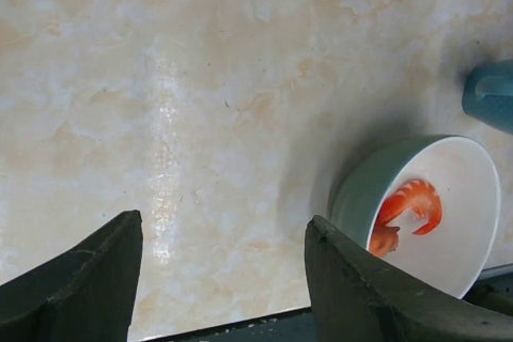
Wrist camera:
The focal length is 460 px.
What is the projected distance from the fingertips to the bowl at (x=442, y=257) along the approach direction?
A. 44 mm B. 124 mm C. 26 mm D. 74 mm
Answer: B
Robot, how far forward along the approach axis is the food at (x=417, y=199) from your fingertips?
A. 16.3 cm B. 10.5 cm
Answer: A
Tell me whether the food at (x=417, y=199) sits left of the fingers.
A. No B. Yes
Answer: A
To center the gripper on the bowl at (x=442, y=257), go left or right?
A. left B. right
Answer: B
